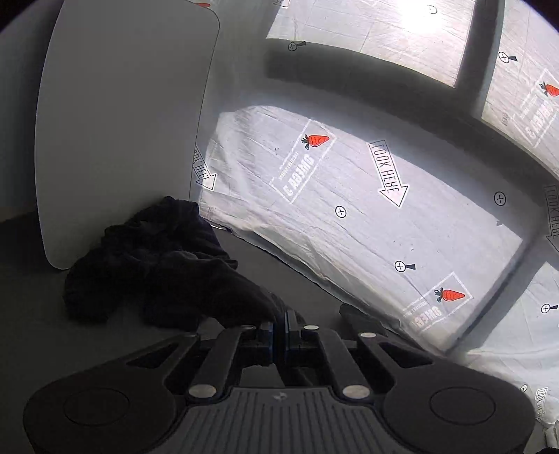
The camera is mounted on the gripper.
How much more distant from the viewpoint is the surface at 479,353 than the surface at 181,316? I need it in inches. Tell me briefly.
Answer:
4 inches more distance.
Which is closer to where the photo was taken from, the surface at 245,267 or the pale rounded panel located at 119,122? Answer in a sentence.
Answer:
It looks like the pale rounded panel located at 119,122 is nearer.
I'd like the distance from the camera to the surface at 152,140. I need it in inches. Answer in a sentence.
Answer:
It's about 19 inches away.
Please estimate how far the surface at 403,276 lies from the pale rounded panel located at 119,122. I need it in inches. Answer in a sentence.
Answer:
I get 27 inches.
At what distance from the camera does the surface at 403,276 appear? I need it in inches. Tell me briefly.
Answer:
Close to 22 inches.
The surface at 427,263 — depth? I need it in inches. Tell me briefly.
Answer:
Roughly 20 inches from the viewpoint.
